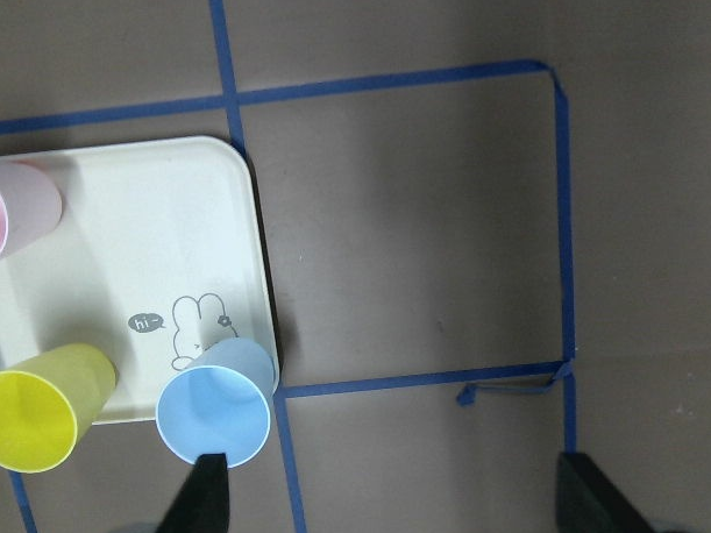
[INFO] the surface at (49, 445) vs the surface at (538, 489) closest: The surface at (49, 445).
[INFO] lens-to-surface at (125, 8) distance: 38.1 centimeters.
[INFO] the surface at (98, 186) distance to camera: 40.8 centimeters.
